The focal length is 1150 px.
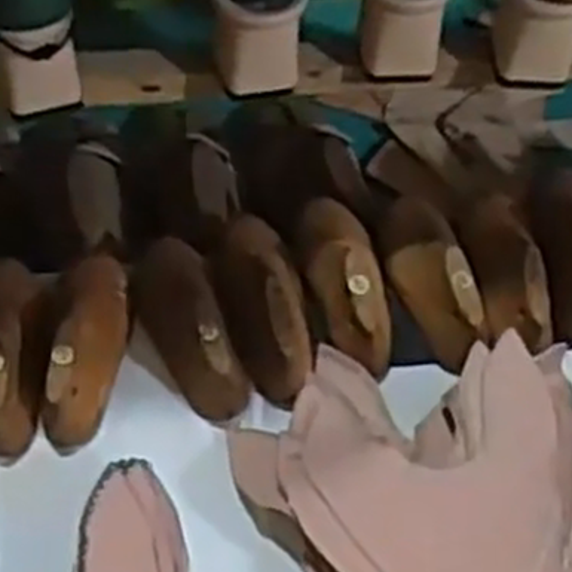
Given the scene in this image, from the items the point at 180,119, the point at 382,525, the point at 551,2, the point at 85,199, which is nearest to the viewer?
the point at 382,525

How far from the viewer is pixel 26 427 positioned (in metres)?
0.70

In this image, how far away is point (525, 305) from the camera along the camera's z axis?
73.1 centimetres

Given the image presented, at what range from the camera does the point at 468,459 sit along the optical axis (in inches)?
26.15

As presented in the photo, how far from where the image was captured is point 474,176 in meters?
1.03

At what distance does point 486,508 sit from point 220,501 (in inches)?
6.31

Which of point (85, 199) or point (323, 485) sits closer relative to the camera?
point (323, 485)

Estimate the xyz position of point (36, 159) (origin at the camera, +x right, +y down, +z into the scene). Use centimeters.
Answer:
(-21.5, -10.8, 100.5)

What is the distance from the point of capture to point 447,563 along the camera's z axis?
2.064 ft

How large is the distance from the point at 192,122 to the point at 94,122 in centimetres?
8.5

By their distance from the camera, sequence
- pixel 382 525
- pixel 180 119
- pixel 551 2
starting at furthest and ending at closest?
pixel 180 119
pixel 551 2
pixel 382 525

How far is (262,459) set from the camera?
0.71 m

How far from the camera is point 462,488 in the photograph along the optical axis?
652 millimetres

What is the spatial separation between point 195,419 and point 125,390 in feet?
0.16

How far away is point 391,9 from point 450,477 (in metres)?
0.28

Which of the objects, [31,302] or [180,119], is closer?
[31,302]

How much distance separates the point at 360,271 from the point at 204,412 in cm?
13.4

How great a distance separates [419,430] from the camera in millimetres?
705

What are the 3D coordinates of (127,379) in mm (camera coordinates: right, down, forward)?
(-102, 60, 733)

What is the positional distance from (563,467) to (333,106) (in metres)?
0.48

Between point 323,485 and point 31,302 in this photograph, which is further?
point 31,302

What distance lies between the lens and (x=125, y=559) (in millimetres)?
630

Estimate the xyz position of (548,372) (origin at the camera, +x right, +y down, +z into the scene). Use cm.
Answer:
(16.4, 5.4, 72.4)
